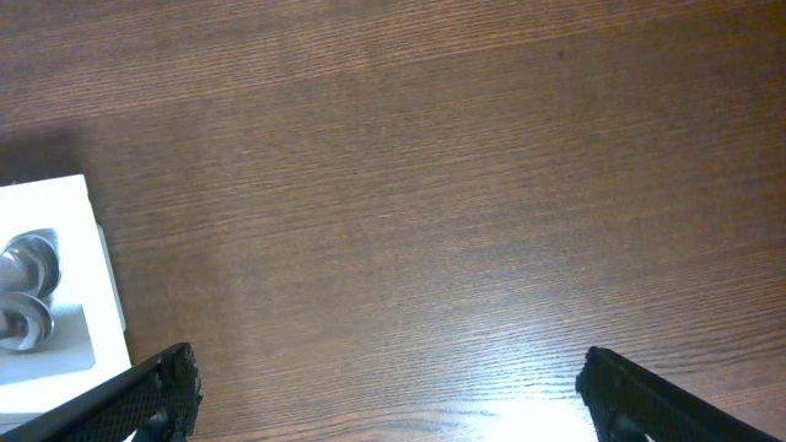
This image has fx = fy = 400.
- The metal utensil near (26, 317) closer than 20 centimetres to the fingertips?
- no
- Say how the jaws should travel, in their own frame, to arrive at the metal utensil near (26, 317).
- left 22.9 centimetres, down 8.8 centimetres and forward 12.7 centimetres
